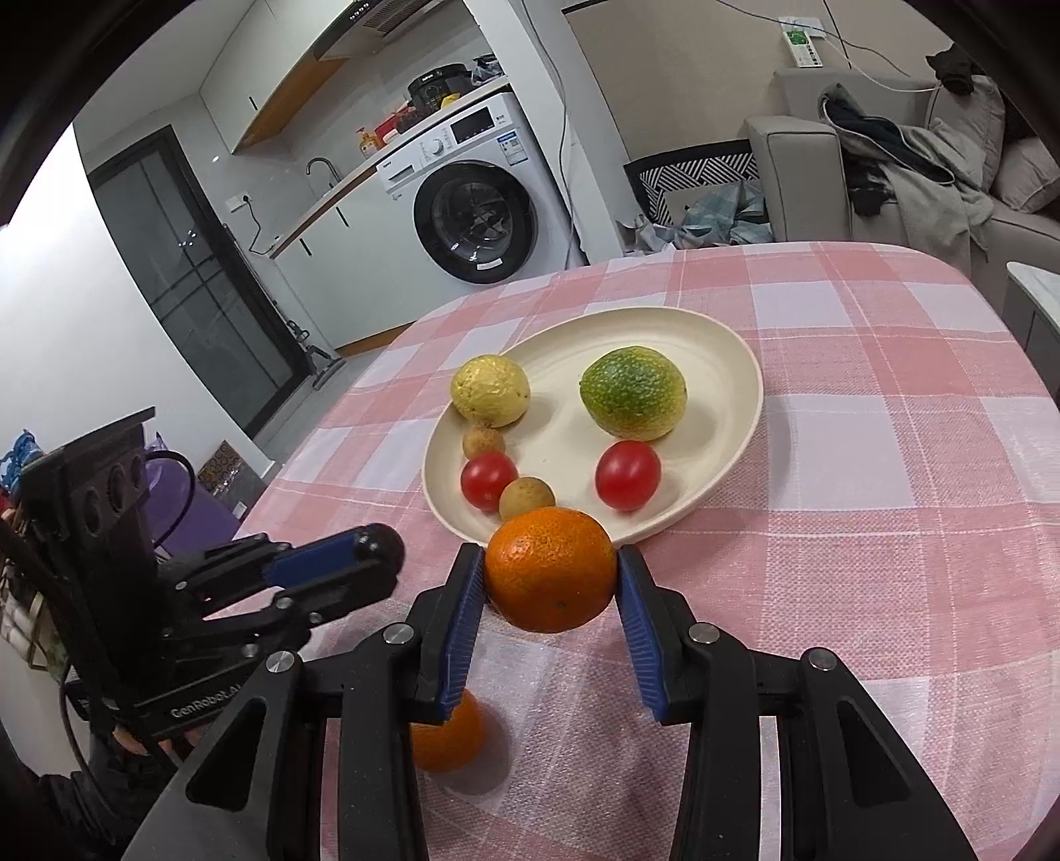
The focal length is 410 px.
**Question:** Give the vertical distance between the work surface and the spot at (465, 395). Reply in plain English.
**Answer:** Its height is 4.0 cm.

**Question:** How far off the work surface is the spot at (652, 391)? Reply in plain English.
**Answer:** It's 3.9 cm up.

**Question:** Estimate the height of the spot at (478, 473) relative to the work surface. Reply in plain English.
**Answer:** Its height is 2.9 cm.

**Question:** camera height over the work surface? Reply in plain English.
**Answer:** The camera is at 15.2 cm.

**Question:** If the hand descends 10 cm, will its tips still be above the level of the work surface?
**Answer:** No

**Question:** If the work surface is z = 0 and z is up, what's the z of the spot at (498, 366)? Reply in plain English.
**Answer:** It's 4.4 cm up.

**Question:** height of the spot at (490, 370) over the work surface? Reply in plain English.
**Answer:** It's 4.5 cm up.

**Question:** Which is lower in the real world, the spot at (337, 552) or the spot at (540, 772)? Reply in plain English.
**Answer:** The spot at (540, 772) is lower.

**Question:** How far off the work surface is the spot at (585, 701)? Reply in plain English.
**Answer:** It's 0.0 cm up.

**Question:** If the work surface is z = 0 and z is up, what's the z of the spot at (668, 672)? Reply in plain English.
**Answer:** Its height is 7.1 cm.

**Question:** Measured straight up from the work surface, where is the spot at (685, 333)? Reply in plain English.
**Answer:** Its height is 1.6 cm.

